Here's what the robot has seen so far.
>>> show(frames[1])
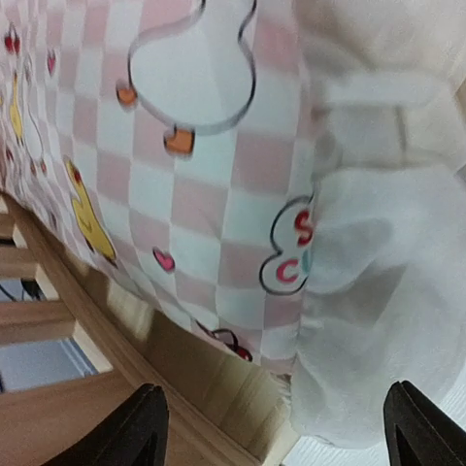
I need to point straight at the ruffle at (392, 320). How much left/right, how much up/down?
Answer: right 46 mm, then up 2 mm
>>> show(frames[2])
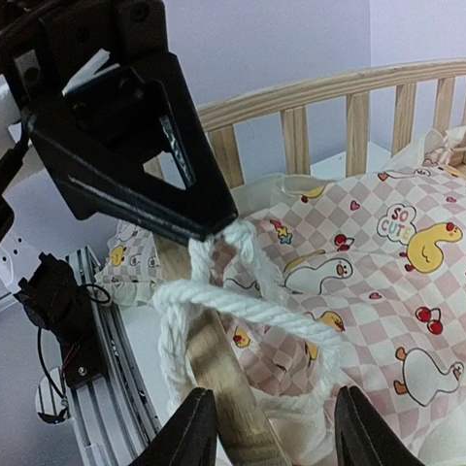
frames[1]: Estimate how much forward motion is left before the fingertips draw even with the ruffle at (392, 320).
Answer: 35 mm
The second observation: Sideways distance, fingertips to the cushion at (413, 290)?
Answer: right 103 mm
